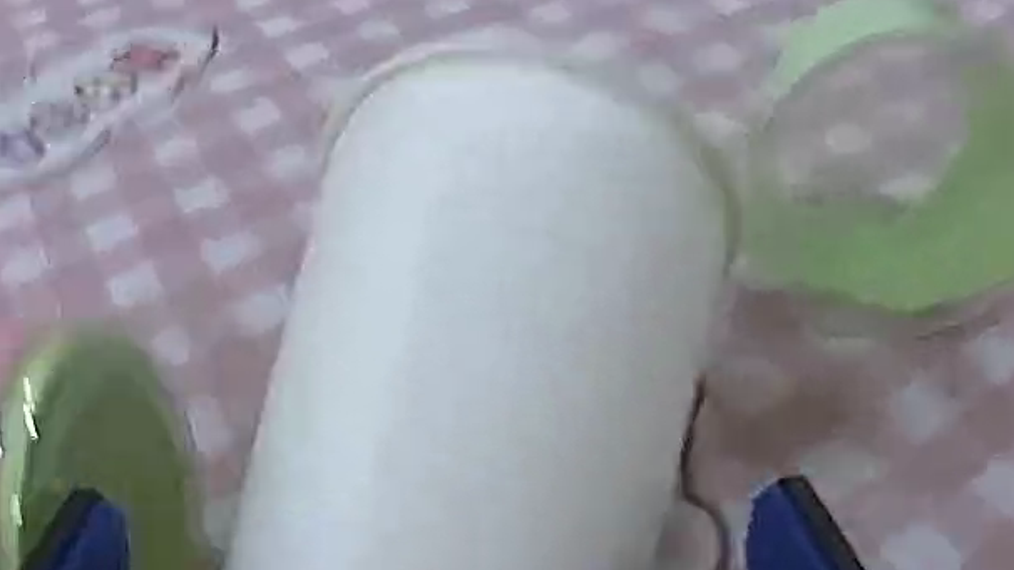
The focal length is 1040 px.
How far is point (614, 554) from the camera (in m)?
0.120
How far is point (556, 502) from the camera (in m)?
0.117
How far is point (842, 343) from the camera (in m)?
0.195
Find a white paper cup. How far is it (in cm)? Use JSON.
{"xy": [457, 490], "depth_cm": 11.5}
